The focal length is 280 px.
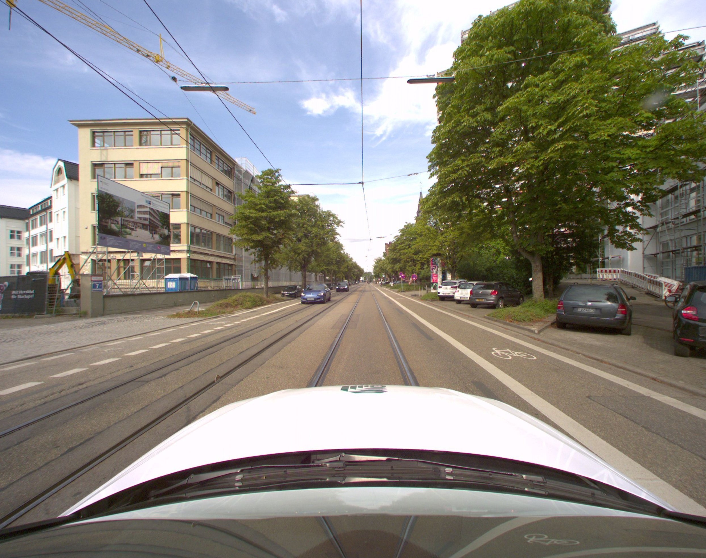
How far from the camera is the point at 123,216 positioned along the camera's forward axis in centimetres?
1542

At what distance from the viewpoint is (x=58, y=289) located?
50.3 feet

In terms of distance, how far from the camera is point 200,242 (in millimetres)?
37067

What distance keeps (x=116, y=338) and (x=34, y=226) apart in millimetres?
88982

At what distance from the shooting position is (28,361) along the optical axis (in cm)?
625

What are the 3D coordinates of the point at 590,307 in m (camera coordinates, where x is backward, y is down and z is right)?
(-7.57, 0.78, 6.66)

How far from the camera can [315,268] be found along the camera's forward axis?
4769cm

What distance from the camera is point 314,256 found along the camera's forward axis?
41.4 m

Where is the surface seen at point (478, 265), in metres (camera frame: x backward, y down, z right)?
(-30.24, -1.50, 13.97)

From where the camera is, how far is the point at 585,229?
1513 cm

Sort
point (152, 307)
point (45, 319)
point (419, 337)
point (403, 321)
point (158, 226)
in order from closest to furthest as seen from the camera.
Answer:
point (419, 337) < point (403, 321) < point (45, 319) < point (152, 307) < point (158, 226)

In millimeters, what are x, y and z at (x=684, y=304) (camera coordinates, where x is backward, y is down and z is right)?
(-5318, 509, 6605)

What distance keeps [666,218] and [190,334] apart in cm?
3178

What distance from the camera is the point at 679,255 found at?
20.1 metres

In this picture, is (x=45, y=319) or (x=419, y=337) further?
(x=45, y=319)

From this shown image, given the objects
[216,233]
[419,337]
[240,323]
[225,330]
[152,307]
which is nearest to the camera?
[419,337]

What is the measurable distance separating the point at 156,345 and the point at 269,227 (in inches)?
726

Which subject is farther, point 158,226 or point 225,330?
point 158,226

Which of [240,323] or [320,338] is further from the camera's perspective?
[240,323]

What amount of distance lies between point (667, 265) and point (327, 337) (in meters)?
27.7

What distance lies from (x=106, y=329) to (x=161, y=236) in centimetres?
957

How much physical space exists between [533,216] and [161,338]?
14.5m

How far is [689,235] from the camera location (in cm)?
1732
